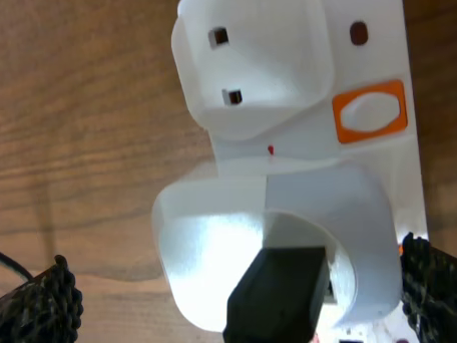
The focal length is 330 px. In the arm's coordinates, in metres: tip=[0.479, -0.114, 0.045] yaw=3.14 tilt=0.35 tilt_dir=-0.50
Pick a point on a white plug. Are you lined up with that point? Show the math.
White plug: at (252, 45)
Where the gripper would land: (224, 280)
Error right in the image ≈ 0.002 m
Error up in the image ≈ 0.067 m
Image right, in the arm's axes = (cos(yaw), sin(yaw)) = (cos(3.14), sin(3.14)) = (-1.000, 0.002)
Image up, in the arm's axes = (-sin(yaw), cos(yaw)) = (-0.002, -1.000)
Move = error right * image right + error up * image up = 0.002 * (-1.000, 0.002) + 0.067 * (-0.002, -1.000) = (-0.002, -0.067) m
New position = tip + move = (0.479, -0.114) + (-0.002, -0.067) = (0.477, -0.181) m
Distance to move = sqrt((-0.002)^2 + (-0.067)^2) = 0.067 m
Lined up (within 0.02 m)? 0.067 >= 0.02, so no
